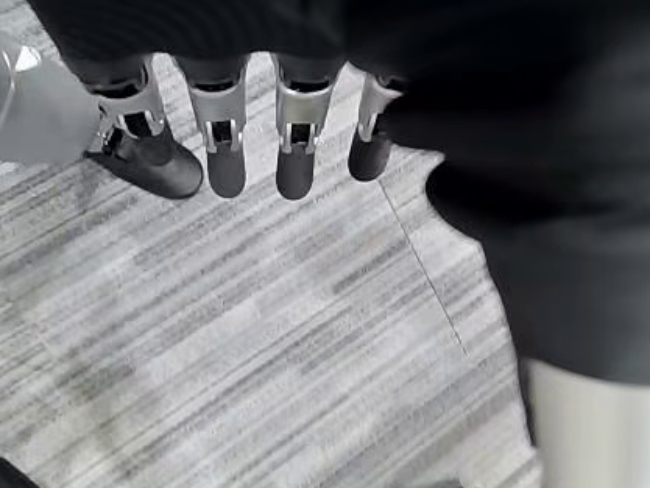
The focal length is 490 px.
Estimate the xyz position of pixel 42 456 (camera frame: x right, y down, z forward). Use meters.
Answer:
(-0.296, 0.223, 0.483)

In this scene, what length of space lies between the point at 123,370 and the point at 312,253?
0.24 metres

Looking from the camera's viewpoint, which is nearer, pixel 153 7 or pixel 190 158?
pixel 153 7

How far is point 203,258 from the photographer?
0.52m

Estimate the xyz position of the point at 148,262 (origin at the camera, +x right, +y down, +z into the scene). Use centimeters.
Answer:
(-18.8, 2.0, 50.3)

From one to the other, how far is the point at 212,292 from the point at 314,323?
0.12 metres

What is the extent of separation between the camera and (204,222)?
1.697ft

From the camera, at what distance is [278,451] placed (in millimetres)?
560

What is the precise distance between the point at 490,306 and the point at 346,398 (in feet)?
0.71

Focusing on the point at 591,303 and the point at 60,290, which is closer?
the point at 591,303

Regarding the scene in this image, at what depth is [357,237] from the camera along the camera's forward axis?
0.57 metres

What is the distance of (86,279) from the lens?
0.48 metres

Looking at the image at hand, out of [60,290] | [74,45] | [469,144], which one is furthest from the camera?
[60,290]

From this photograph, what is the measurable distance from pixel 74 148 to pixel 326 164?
0.864ft

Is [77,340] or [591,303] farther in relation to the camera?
[77,340]

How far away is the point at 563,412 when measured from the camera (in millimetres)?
82

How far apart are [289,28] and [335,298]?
1.622ft

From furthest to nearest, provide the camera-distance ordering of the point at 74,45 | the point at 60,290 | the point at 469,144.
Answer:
the point at 60,290 > the point at 74,45 > the point at 469,144

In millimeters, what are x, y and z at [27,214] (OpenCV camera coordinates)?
(-299, -30, 463)

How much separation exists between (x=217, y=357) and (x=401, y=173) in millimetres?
299

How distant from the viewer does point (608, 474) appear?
82 mm

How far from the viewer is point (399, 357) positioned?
60.0cm

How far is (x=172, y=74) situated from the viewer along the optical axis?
49.3cm
